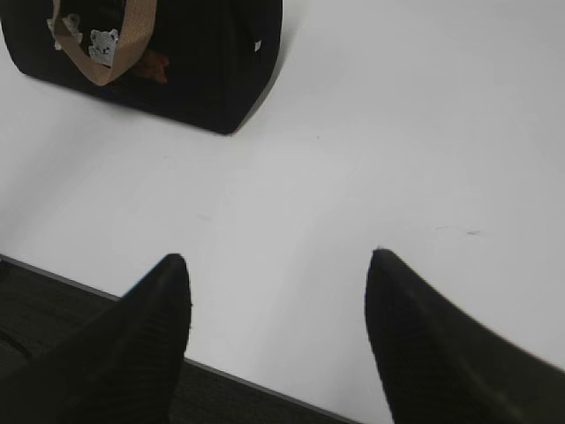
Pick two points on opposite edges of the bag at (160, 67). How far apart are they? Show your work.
Actual size ≈ 27.5 cm
Endpoints: (18, 67), (273, 67)
Size in pixels = 273 - 18 = 255 px
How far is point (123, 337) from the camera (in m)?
0.077
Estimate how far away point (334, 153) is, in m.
0.435
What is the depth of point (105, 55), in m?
0.398
